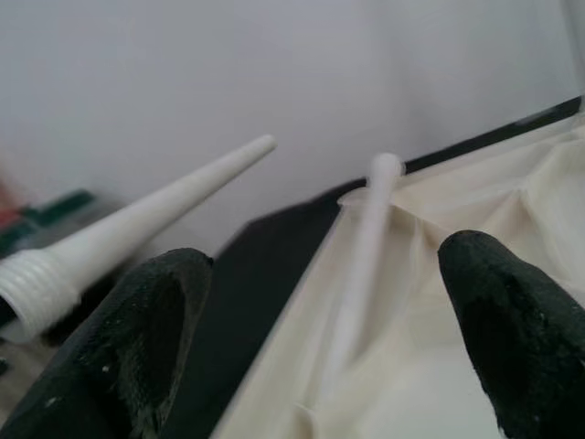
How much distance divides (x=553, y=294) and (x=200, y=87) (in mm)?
832

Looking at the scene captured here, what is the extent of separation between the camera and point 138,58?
2.654 ft

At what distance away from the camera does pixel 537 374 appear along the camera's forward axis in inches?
2.47

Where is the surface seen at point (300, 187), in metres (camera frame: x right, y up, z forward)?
(0.014, 0.071, 0.840)

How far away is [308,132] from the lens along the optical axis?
31.56 inches

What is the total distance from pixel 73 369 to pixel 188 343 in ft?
0.097

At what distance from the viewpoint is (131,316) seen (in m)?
0.065

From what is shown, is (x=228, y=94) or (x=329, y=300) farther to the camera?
(x=228, y=94)

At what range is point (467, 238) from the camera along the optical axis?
0.296 ft

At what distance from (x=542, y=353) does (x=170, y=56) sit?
2.864 feet

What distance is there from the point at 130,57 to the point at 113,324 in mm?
899

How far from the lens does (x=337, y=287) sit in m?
0.323

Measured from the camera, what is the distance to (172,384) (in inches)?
2.97

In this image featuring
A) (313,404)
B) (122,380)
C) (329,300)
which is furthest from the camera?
(329,300)

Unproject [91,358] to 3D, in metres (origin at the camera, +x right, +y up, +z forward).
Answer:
(-0.032, -0.022, 0.058)

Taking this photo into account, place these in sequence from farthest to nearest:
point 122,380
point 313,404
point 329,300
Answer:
point 329,300 → point 313,404 → point 122,380

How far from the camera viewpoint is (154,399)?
6.9 cm

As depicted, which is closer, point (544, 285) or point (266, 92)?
point (544, 285)

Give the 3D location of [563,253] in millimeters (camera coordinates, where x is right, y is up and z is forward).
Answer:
(176, -23, 243)

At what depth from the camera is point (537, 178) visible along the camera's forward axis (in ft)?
1.073

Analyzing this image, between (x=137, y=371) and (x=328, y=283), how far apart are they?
0.918 ft

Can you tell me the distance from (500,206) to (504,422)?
291 mm

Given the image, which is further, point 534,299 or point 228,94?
point 228,94
